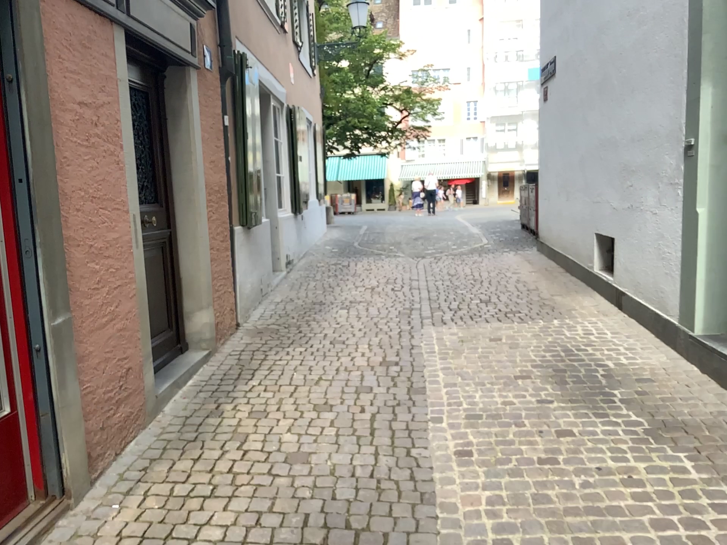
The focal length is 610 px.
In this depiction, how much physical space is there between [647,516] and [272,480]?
1538mm

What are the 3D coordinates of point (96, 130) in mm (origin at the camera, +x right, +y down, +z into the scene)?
(-1219, -665, 2848)

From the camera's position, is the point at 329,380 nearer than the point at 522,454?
No

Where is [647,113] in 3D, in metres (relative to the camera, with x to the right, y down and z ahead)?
(2.18, -1.20, 4.59)

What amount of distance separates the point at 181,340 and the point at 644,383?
3018 millimetres

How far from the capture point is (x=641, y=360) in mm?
3996

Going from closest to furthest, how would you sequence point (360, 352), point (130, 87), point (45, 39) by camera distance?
1. point (45, 39)
2. point (130, 87)
3. point (360, 352)

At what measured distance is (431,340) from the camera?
186 inches

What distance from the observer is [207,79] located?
448 cm

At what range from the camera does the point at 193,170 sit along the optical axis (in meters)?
4.34

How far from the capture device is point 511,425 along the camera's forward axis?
3160 mm

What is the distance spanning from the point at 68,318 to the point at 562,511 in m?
2.14

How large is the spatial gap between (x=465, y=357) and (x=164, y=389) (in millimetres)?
2012

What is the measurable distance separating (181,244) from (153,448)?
5.43 ft

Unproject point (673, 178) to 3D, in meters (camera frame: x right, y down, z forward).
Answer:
(2.14, -0.64, 4.12)

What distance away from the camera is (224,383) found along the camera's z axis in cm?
391

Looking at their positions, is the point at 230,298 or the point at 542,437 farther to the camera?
the point at 230,298

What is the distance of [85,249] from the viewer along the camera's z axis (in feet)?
8.85

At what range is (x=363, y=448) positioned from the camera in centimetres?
301

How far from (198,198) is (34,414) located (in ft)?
7.26

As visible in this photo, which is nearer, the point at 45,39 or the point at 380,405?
the point at 45,39

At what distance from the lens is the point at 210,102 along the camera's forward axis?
4547 millimetres

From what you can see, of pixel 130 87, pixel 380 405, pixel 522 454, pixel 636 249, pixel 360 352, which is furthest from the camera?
pixel 636 249
